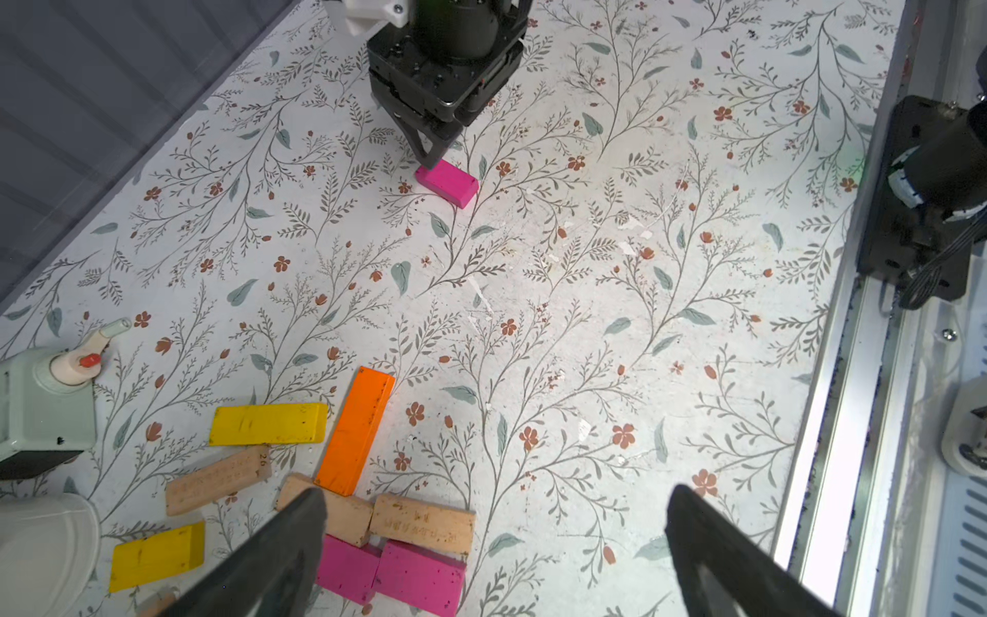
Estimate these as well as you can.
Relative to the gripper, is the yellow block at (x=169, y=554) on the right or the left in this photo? left
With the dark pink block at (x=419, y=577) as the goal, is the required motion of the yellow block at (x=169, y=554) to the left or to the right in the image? right
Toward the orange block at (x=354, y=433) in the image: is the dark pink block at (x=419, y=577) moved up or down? up
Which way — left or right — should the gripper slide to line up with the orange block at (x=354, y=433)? left
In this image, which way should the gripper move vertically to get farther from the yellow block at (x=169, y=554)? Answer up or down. up
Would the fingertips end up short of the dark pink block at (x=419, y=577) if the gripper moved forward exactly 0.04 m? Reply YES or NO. YES
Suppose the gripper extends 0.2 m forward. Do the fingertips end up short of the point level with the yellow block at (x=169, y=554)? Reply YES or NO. NO
